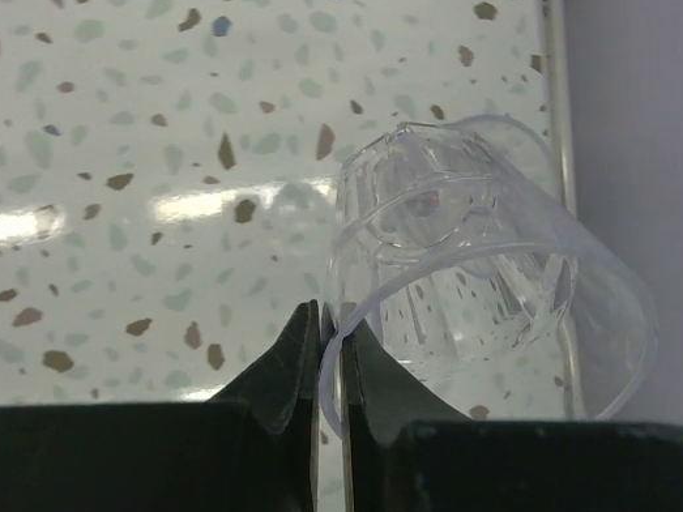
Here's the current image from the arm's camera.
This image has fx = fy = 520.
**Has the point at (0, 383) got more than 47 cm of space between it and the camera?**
no

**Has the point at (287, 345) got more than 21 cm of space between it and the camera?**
no

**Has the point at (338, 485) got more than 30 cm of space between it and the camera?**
yes

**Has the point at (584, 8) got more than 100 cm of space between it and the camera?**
no

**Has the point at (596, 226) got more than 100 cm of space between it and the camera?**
no

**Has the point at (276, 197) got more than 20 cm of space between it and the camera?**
yes

